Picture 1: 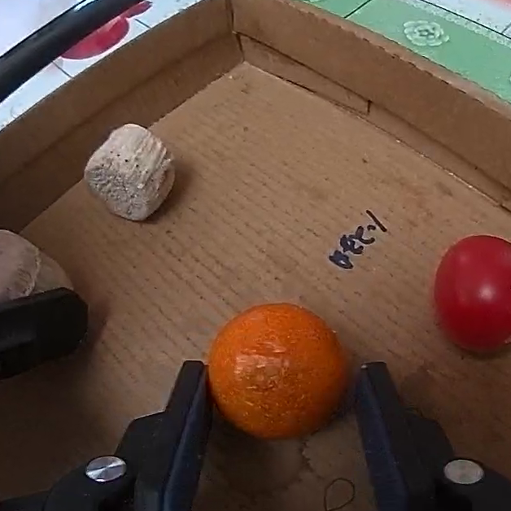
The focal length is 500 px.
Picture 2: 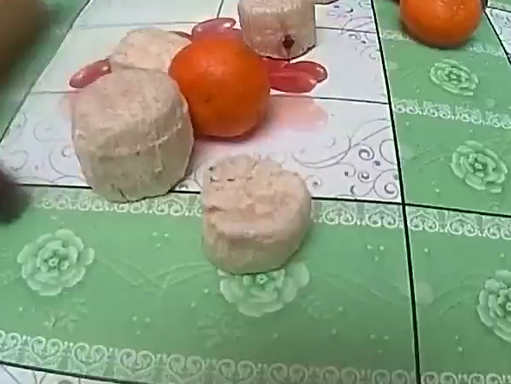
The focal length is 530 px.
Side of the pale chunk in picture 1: left.
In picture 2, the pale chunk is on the left.
